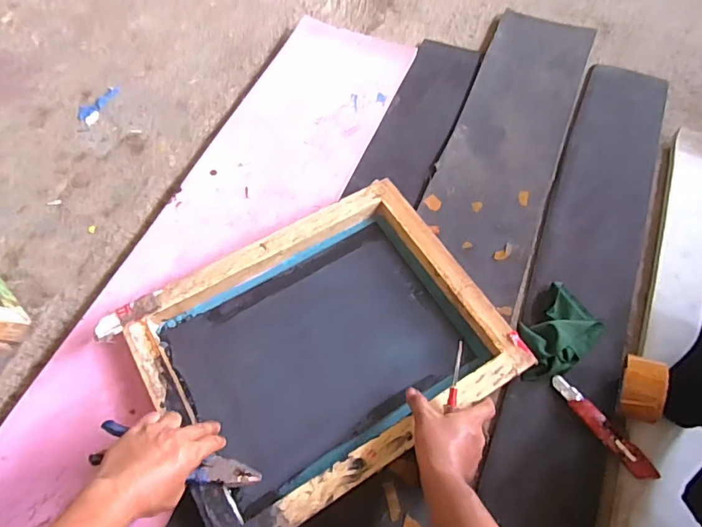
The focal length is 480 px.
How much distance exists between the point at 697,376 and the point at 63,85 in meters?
1.21

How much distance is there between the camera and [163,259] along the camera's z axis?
776 millimetres

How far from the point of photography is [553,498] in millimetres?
637

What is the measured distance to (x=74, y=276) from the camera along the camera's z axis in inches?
30.83

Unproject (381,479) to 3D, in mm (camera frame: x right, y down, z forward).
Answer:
(40, 285, 641)

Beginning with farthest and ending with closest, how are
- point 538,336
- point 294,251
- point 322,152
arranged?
1. point 322,152
2. point 294,251
3. point 538,336

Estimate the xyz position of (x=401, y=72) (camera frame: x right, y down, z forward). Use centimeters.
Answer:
(10.3, -39.1, 99.3)

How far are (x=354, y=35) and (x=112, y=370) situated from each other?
0.82 m

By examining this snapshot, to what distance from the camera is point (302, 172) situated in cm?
87.1

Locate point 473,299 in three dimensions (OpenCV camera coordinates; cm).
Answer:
(18.0, 5.4, 71.4)

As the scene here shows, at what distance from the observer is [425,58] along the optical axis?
1.01 meters

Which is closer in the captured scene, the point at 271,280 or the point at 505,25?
the point at 271,280

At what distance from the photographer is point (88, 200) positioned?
0.85 m

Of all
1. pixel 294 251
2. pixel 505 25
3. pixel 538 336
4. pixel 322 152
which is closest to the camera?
pixel 538 336

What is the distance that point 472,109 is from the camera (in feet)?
3.09

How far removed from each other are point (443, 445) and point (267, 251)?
37.9 cm

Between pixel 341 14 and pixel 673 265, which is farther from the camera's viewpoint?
pixel 341 14

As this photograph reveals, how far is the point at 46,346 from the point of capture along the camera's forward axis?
731 mm

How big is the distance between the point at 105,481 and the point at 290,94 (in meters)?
0.72

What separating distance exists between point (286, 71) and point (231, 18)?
232mm

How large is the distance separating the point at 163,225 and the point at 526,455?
65.7cm

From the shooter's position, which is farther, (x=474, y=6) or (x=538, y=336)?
(x=474, y=6)

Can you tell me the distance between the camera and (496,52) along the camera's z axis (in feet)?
3.32
